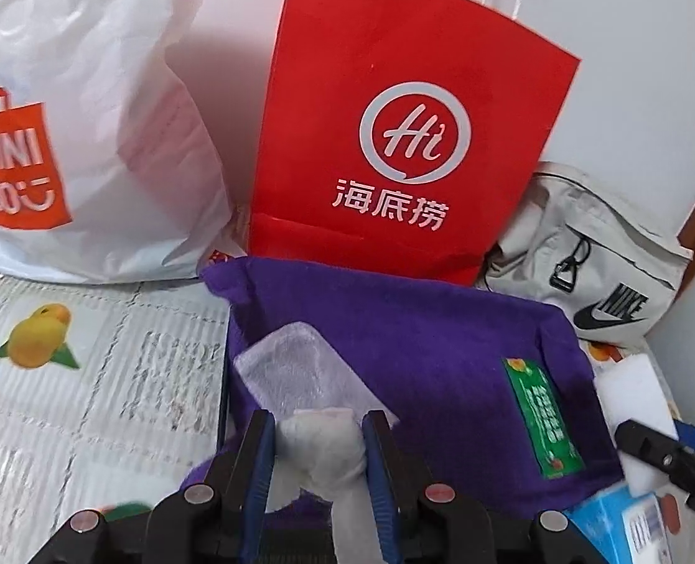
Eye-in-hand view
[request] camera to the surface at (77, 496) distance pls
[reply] approximately 15.7 cm
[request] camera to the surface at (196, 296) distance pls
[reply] approximately 29.8 cm
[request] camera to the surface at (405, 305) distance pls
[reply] approximately 33.3 cm
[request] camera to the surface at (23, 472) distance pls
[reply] approximately 15.0 cm
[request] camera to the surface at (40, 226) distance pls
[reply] approximately 19.4 cm
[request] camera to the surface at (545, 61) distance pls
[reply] approximately 22.9 cm
